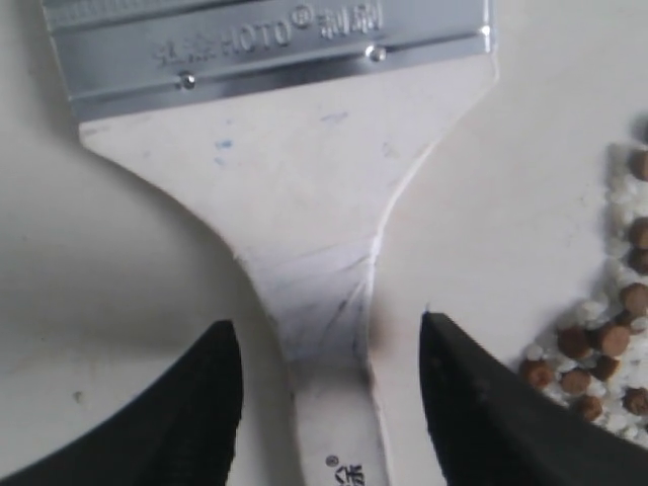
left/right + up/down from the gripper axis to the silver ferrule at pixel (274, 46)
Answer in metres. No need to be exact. left 0.01; up 0.07
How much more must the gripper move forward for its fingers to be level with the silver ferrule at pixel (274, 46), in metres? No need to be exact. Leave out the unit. 0.01
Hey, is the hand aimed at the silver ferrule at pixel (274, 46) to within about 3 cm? No.
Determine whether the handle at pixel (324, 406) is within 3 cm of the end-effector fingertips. Yes.
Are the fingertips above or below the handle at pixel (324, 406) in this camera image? Above.
